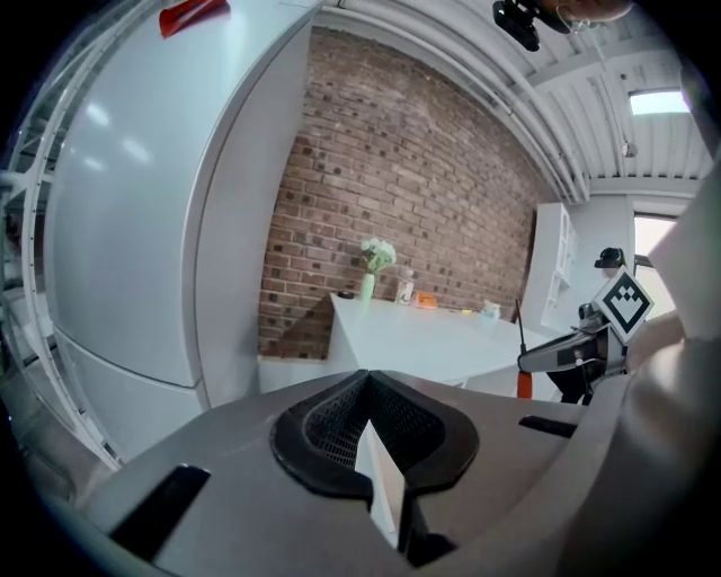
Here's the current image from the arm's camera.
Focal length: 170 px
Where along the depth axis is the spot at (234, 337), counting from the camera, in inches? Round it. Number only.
16
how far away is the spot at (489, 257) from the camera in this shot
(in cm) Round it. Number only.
111
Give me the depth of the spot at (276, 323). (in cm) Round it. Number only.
77
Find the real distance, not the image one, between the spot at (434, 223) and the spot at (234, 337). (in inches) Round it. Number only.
41
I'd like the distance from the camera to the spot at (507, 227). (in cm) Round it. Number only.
112
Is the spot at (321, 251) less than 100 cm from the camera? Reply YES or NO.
YES
